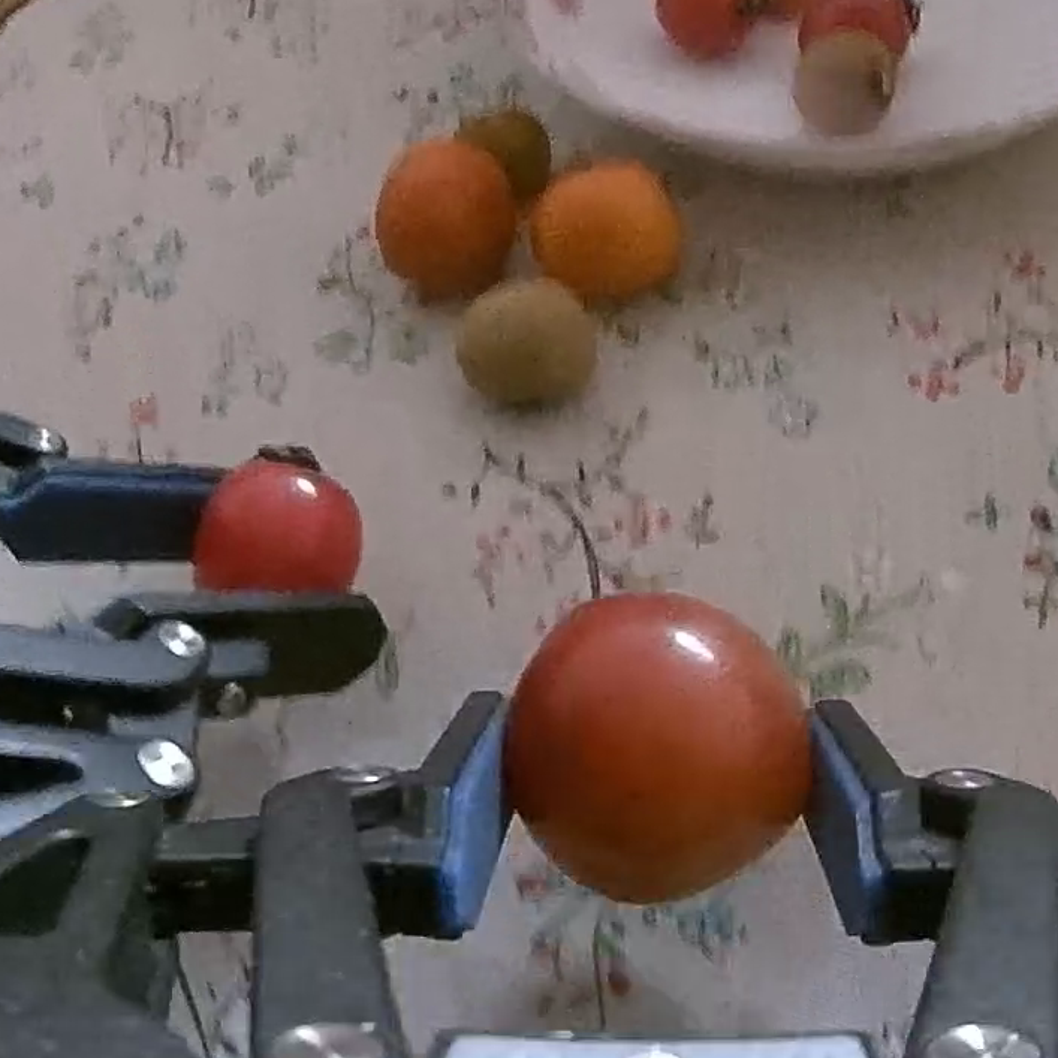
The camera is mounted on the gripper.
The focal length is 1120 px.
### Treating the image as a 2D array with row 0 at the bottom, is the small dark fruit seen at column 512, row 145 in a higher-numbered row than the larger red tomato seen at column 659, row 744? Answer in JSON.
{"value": "yes"}

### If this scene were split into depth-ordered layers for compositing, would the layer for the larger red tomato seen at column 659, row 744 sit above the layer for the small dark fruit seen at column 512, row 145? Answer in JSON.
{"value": "yes"}

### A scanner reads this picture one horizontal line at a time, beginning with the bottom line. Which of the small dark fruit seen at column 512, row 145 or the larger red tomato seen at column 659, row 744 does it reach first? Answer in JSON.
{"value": "the larger red tomato"}

